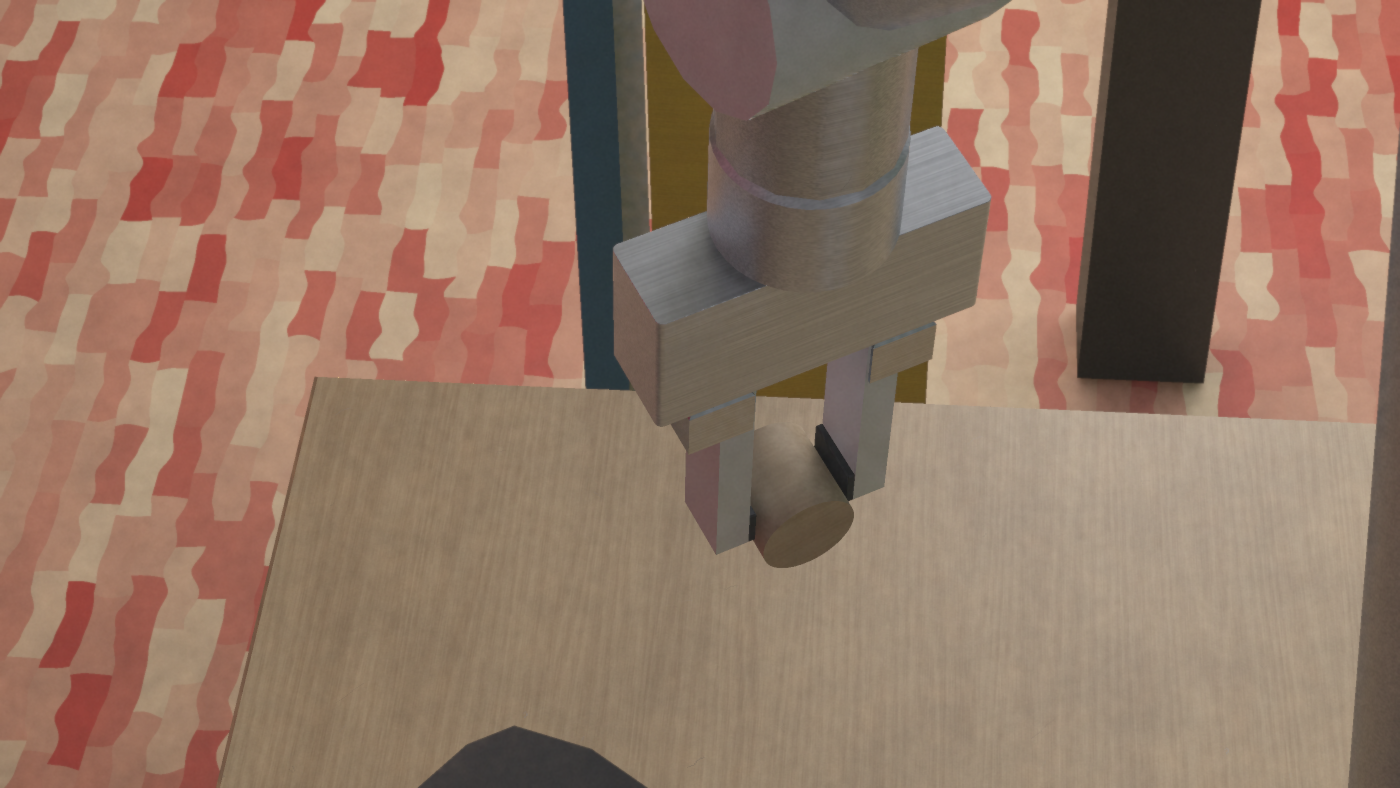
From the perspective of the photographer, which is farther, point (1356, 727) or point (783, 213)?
point (783, 213)

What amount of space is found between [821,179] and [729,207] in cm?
3.5

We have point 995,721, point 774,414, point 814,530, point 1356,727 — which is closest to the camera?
point 1356,727

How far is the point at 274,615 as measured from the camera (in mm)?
1117

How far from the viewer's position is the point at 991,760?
1.063 meters

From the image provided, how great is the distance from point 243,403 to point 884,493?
136.8cm

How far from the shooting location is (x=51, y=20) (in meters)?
2.815

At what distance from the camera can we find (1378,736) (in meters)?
0.637

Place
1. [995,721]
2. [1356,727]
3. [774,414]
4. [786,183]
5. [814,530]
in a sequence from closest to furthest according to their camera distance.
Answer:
[1356,727]
[786,183]
[814,530]
[995,721]
[774,414]

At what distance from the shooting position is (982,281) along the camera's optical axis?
2539 millimetres

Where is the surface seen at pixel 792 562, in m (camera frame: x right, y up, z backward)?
(0.029, -0.053, -0.932)

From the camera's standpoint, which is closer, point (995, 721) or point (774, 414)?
point (995, 721)

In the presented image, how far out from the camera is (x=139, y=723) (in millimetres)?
2210

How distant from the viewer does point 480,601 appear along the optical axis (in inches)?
44.10

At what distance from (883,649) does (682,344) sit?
12.48 inches

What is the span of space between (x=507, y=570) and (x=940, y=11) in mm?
489

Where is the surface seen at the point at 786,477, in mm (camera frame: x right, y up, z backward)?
(27, -26, -917)

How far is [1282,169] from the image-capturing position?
263.7 centimetres

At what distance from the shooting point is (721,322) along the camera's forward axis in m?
0.813

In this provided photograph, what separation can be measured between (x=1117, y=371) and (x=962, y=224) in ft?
5.353

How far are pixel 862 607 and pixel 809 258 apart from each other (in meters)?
0.345

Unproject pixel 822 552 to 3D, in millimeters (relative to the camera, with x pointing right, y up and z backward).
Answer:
(39, -50, -936)

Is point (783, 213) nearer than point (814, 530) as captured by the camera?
Yes
